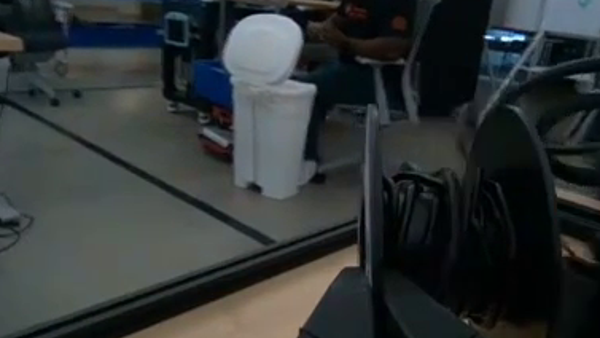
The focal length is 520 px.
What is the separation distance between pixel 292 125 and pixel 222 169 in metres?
0.65

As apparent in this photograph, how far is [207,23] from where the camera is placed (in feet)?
12.25

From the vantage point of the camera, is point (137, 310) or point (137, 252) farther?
point (137, 252)

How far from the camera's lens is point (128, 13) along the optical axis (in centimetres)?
552.8

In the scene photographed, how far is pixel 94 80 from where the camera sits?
4965 millimetres

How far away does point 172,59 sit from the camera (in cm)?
395.4

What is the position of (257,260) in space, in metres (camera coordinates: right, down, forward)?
(-0.035, 0.076, 0.427)

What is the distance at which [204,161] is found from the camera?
3227mm

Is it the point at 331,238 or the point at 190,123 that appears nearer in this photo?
the point at 331,238

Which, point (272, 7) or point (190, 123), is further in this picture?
point (190, 123)

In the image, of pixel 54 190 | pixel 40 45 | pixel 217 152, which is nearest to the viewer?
pixel 54 190

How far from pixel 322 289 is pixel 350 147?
309.7 centimetres

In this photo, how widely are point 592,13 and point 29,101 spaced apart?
4.45m

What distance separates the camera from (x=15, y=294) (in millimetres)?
1693

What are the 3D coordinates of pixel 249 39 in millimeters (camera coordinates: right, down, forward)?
(-251, -649, 2664)

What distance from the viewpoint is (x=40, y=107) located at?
159.24 inches

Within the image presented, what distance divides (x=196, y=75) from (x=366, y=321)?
3510mm

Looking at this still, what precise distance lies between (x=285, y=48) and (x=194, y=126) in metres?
1.65

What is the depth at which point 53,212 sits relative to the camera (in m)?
2.31

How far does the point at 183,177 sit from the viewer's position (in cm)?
290.9

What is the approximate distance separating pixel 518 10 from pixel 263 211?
130.23 inches

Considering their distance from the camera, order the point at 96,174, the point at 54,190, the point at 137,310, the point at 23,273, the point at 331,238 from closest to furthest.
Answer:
the point at 137,310 < the point at 331,238 < the point at 23,273 < the point at 54,190 < the point at 96,174

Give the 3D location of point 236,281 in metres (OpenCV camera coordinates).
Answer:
(-0.050, 0.089, 0.408)
